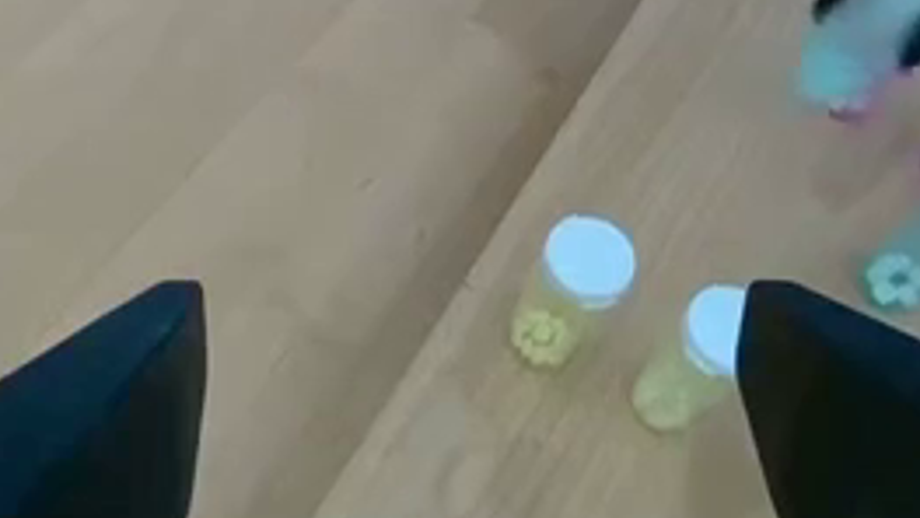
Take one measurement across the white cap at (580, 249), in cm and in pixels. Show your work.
Physical size ≈ 2.7 cm
Endpoints: (555, 224), (622, 291)
Apparent size = sqrt((622 - 555)^2 + (291 - 224)^2) = 95 px
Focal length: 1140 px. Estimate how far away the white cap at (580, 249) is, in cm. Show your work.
Depth = focal length * physical size / apparent size = 1140 * 2.7 / 95 = 32.4 cm
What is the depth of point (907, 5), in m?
0.296
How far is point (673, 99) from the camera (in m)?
0.445
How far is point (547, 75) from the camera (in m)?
0.502
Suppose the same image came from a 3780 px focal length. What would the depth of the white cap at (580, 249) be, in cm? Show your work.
Depth = focal length * physical size / apparent size = 3780 * 2.7 / 95 = 107.4 cm
